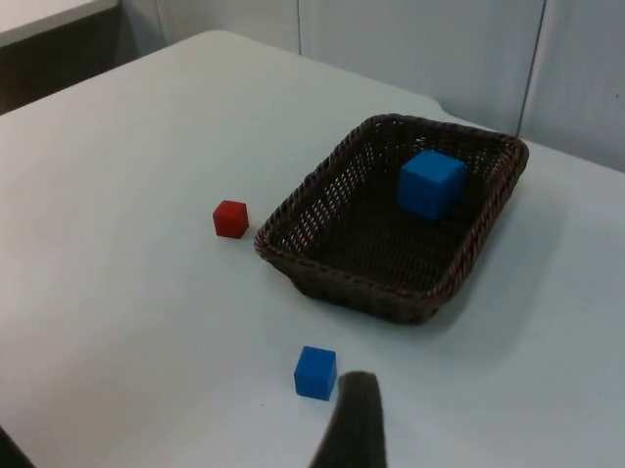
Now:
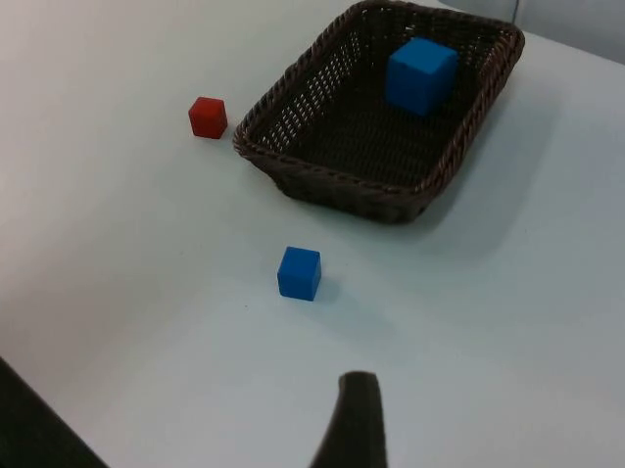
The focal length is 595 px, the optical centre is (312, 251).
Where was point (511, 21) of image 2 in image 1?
[516, 131]
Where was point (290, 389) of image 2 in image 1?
out of view
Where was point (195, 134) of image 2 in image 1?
[218, 234]
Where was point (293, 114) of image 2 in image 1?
[311, 217]
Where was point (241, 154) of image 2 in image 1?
[262, 256]
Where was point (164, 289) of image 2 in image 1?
[183, 386]
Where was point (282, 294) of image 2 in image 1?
[298, 393]
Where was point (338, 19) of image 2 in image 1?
[353, 131]
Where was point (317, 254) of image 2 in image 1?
[333, 353]
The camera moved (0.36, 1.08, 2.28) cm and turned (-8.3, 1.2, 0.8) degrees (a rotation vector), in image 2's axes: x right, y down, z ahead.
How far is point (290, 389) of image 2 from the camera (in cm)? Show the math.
Same point in image 1: out of view, so can't triangulate
Estimated depth ≈ 42.9 cm
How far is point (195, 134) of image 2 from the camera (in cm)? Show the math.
Same point in image 1: (218, 234)
Lens distortion: small
Without the rotation = (218, 234) rotated by (8.3, -1.2, -0.8) degrees = (203, 148)
Parallax in y = 148 - 134 = 14 px
Pixels from centre = 148 - 251 = -103 px
Depth = (focal length × move down - pixels from centre × move ahead) / parallax = (595 × 1.08 - (-103) × 2.28) / 14 = (642.6 - (-234.84)) / 14 = 877.44 / 14 = 62.7 cm
